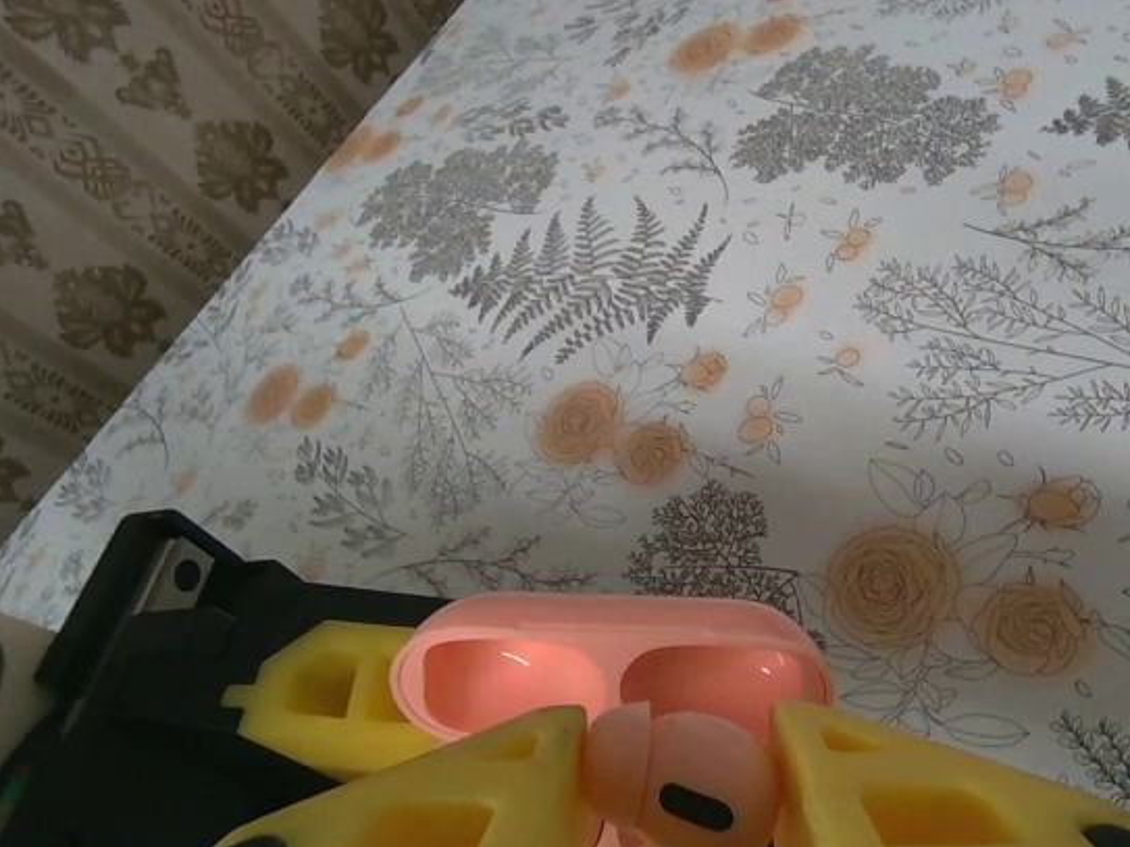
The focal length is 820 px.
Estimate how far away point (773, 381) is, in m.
0.307
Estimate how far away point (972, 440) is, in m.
0.260
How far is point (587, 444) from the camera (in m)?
0.331
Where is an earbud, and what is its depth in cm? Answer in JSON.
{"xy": [689, 781], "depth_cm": 8.2}
